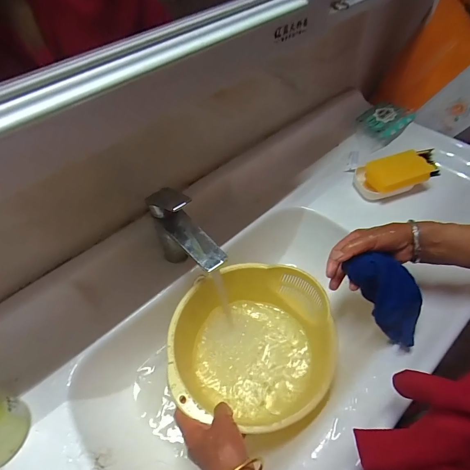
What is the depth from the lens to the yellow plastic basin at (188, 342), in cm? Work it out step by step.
Opposite edges: (251, 263), (251, 434)
Physical span across the line of sight: about 27.2 cm
Apparent span = 434 - 263 = 171 px
Focal length: about 330 px
Depth = focal length * physical span / apparent span = 330 * 27.2 / 171 = 52.5 cm
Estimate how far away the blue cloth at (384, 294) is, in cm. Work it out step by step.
Opposite edges: (354, 256), (412, 346)
Physical span across the line of sight: about 14.7 cm
Apparent span = sqrt((412 - 354)^2 + (346 - 256)^2) = 107 px
Depth = focal length * physical span / apparent span = 330 * 14.7 / 107 = 45.3 cm
